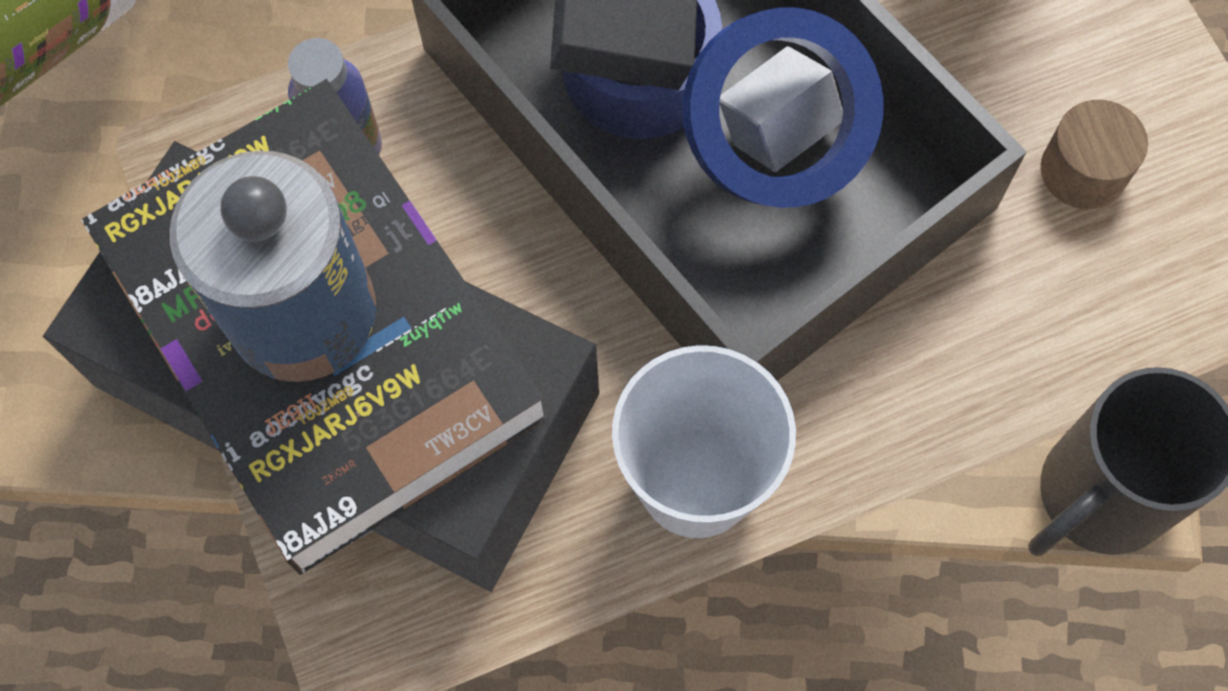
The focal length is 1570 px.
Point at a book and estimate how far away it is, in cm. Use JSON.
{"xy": [356, 416], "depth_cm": 76.5}
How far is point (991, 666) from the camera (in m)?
1.45
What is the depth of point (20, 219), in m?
0.94
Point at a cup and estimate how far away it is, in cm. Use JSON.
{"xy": [703, 439], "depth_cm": 87.9}
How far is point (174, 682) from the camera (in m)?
1.45
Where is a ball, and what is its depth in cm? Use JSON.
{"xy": [253, 208], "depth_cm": 65.3}
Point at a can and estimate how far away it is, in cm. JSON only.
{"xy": [281, 279], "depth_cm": 67.1}
